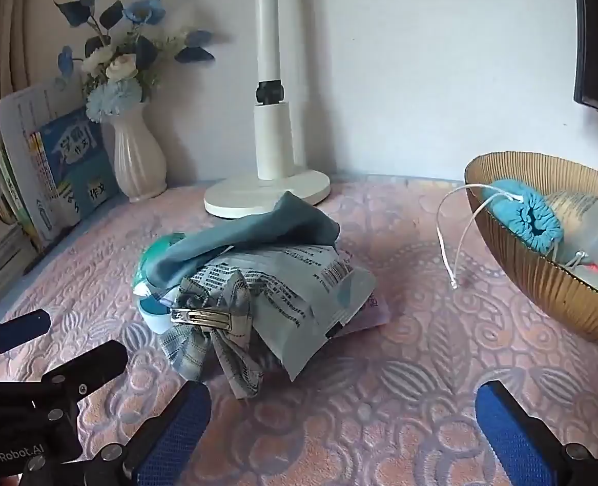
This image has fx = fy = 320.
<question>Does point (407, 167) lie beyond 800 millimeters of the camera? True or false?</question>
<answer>False</answer>
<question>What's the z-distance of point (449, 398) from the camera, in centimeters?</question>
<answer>14.0</answer>
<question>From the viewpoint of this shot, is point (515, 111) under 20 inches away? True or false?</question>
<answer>True</answer>
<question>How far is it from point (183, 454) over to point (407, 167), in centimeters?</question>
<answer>43.5</answer>
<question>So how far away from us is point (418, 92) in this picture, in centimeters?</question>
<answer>36.6</answer>
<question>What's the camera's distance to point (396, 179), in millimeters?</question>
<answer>402</answer>
